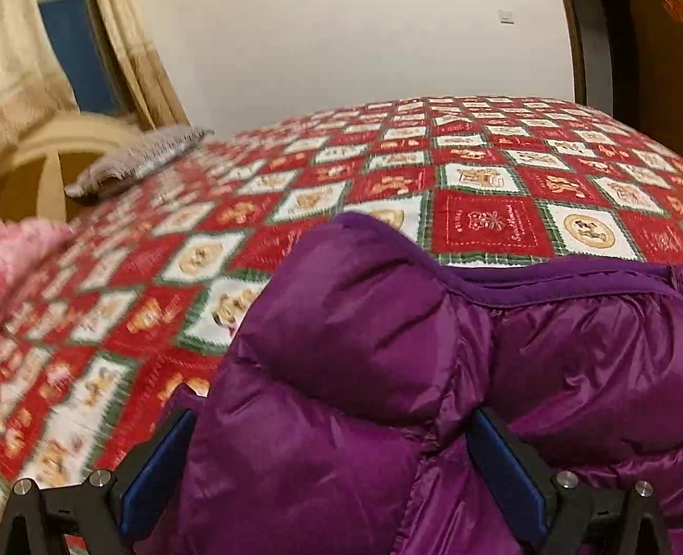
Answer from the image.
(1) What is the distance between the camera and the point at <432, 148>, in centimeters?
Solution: about 43.5 centimeters
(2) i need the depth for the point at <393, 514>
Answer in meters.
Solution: about 0.069 meters
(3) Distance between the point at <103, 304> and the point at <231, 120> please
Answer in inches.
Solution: about 76.5 inches
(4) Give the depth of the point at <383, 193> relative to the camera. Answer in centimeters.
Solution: about 32.3 centimeters
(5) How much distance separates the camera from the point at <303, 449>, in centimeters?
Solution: about 7.2 centimeters
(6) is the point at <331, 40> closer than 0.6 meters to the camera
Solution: no
